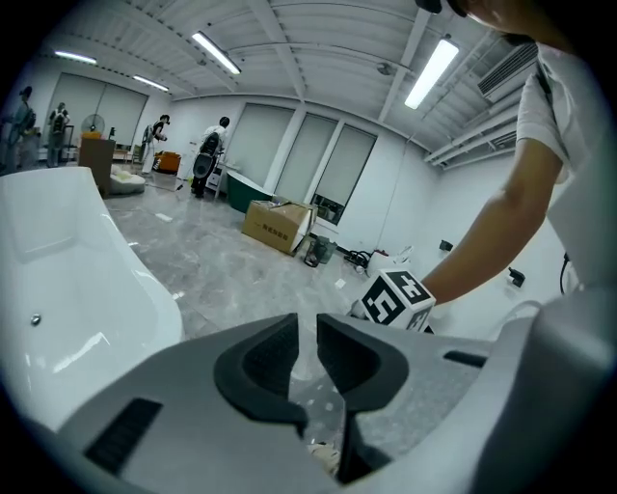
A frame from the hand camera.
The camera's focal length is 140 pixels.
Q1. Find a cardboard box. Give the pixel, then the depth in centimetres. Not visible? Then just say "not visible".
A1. (278, 224), 176 centimetres

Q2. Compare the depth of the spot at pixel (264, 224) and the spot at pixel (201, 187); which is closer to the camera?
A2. the spot at pixel (264, 224)

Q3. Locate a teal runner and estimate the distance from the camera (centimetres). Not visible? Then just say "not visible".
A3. not visible

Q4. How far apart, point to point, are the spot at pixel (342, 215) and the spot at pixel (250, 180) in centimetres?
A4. about 226 centimetres

